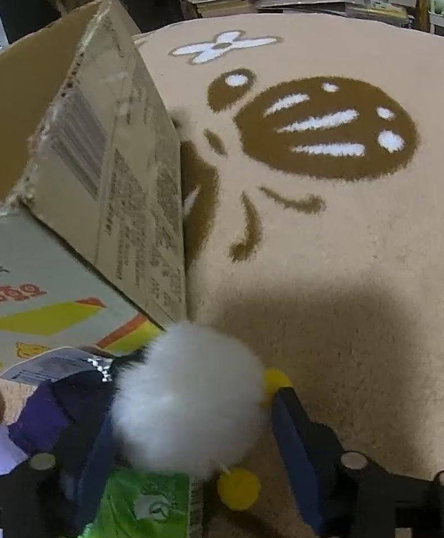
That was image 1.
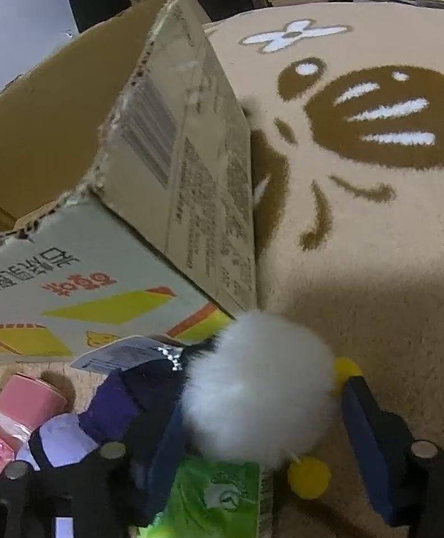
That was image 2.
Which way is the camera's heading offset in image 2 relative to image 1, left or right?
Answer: Left.
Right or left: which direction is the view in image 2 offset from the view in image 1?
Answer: Left.
